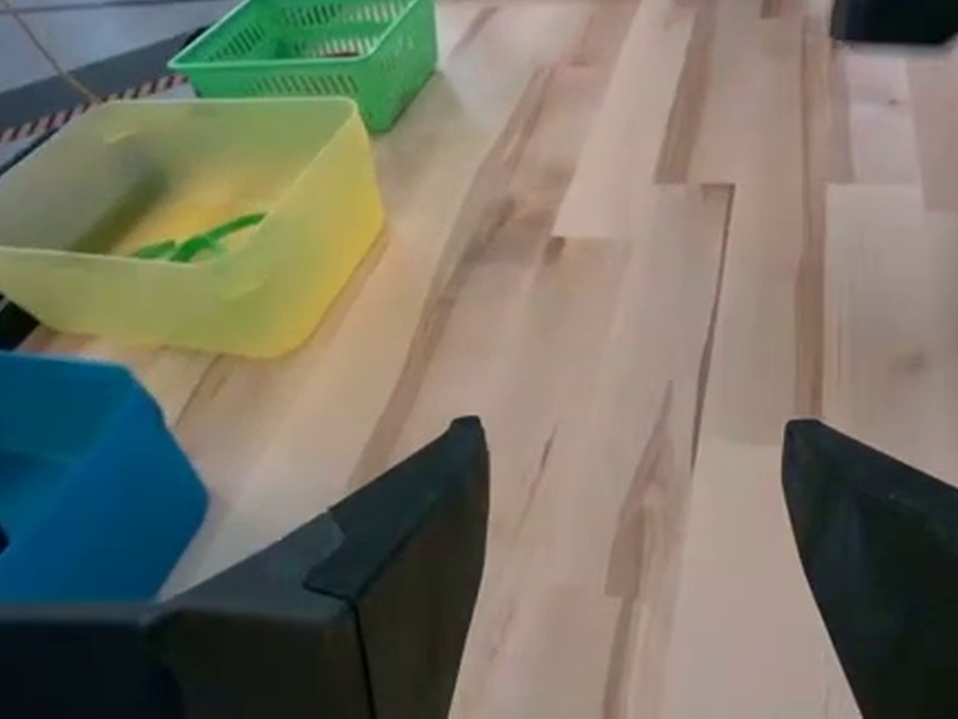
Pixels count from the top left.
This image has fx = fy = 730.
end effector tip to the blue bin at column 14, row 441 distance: 12.9 in.
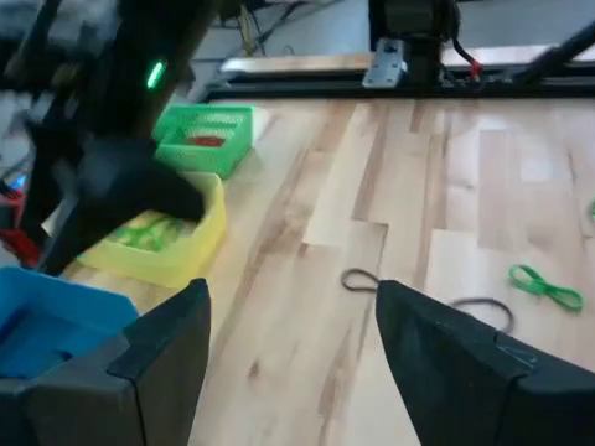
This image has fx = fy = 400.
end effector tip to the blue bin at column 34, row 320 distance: 16.5 in.
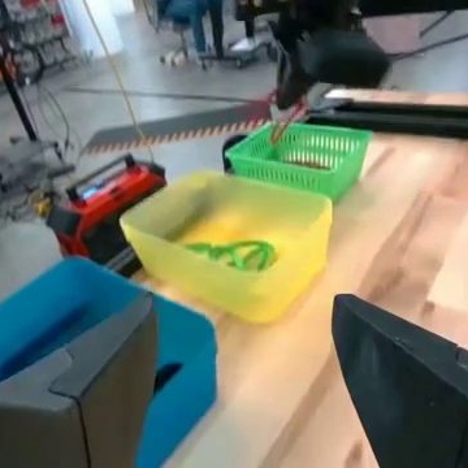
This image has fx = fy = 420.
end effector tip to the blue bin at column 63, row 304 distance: 12.7 in.
